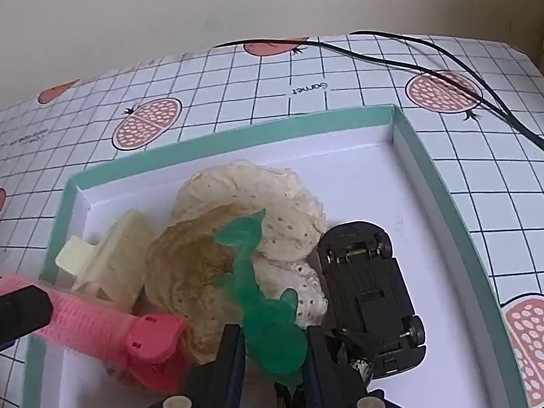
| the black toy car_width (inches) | 1.4 |
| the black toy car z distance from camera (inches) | 5.8 |
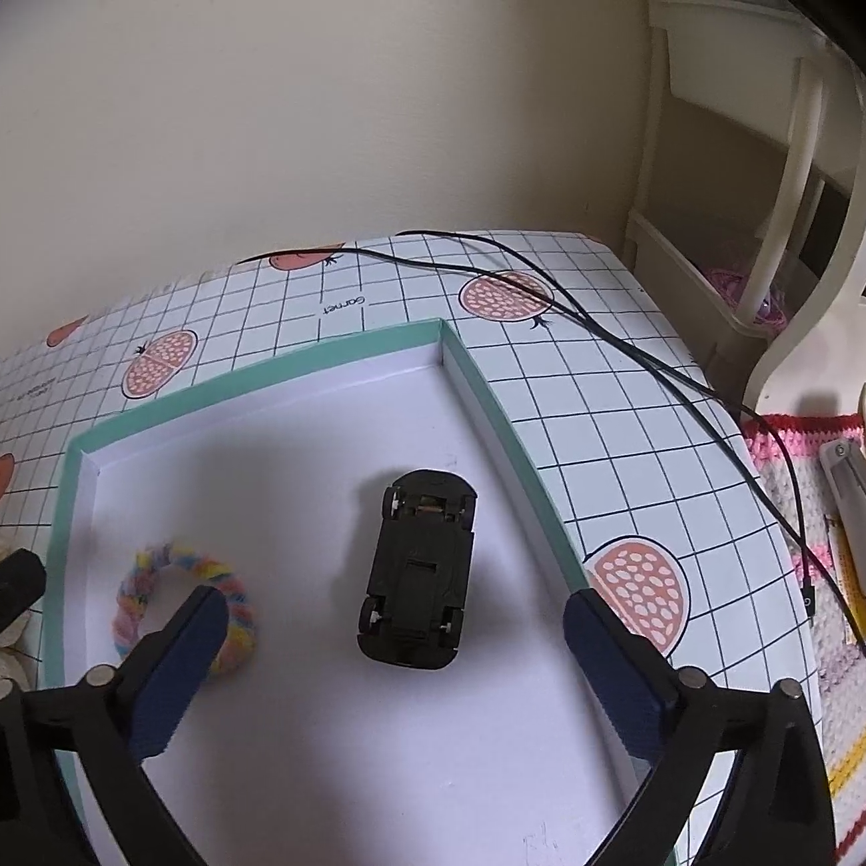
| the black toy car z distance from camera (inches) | 5.4 |
